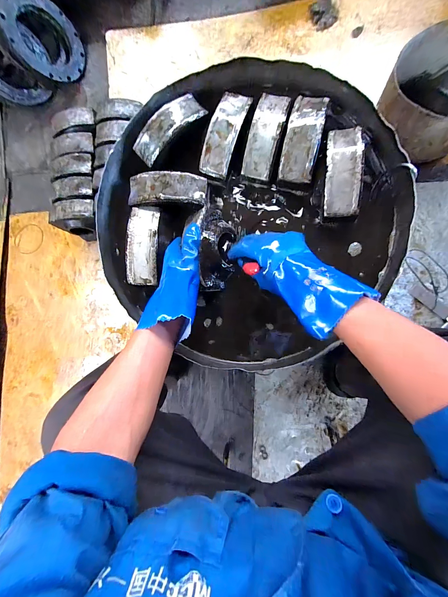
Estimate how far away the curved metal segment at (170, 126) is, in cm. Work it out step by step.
Edges: (136, 155), (195, 99)
True size ~ 16.2 cm
Size in pixels = sqrt((195 - 136)**2 + (155 - 99)**2) = 81 px
Focal length ~ 250 px
Depth = focal length * true size / size in pixels = 250 * 16.2 / 81 = 50.0 cm
